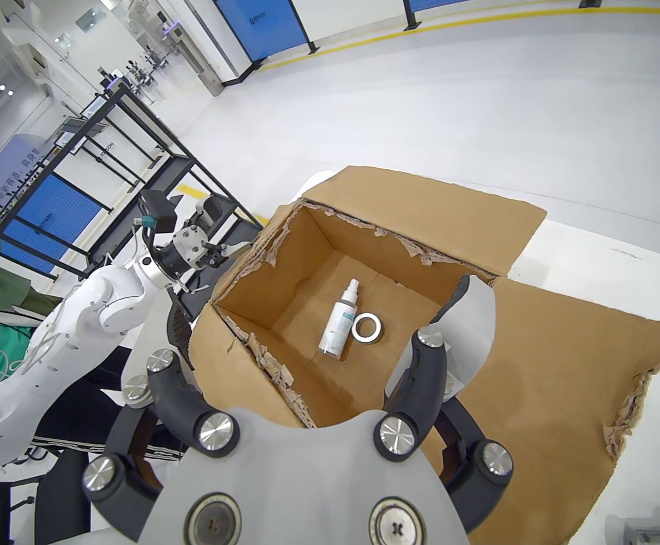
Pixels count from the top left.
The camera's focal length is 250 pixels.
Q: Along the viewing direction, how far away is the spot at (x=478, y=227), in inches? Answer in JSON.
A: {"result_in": 10.1}
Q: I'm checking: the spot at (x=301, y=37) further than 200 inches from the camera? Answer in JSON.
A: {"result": false}
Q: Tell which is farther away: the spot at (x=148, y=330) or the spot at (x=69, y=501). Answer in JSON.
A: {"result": "spot at (x=69, y=501)"}
